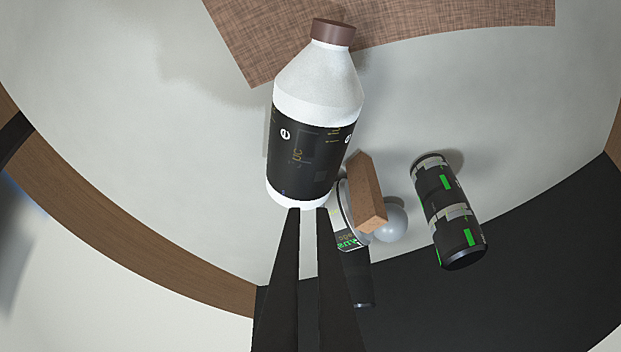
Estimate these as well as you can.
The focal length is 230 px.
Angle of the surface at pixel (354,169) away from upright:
0°
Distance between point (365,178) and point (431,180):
7.9 cm
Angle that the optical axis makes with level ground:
45°
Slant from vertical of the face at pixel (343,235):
63°
